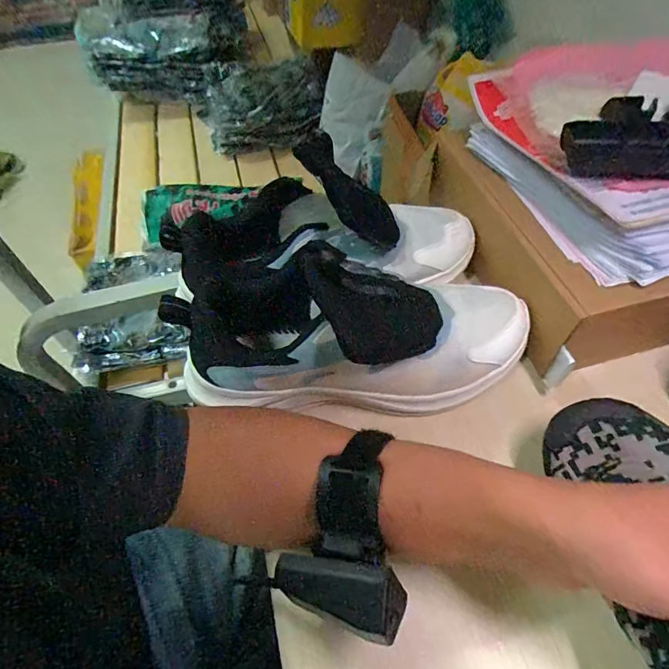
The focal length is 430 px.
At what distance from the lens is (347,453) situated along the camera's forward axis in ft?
0.839

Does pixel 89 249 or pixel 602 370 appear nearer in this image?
pixel 602 370

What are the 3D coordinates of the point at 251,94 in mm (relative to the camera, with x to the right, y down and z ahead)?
(-218, -633, 1140)

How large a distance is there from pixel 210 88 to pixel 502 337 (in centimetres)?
119.5

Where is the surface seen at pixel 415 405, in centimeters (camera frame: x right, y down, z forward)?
(6.3, 5.5, 33.9)

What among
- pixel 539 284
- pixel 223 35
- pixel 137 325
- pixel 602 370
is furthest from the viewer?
pixel 223 35

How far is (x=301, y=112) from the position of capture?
1.091 meters

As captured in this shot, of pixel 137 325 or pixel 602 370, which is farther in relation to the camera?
pixel 137 325

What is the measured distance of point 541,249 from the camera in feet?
1.333

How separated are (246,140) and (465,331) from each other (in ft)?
3.353

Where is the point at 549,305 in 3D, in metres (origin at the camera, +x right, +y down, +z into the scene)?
(0.203, -0.027, 0.408)

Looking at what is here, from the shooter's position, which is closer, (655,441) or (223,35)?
(655,441)

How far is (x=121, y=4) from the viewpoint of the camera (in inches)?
61.91

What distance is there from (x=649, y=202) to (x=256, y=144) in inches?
40.87

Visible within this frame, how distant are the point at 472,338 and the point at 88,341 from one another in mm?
663

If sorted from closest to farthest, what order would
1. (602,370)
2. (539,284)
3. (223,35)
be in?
(602,370) → (539,284) → (223,35)

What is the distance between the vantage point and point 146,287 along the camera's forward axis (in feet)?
1.842

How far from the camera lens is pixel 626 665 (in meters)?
0.259

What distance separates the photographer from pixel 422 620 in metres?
0.274

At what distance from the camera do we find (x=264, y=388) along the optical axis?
32.0cm

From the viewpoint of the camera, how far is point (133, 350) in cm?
75.2

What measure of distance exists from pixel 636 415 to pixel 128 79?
5.098 ft

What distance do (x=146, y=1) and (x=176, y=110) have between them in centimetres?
36.8
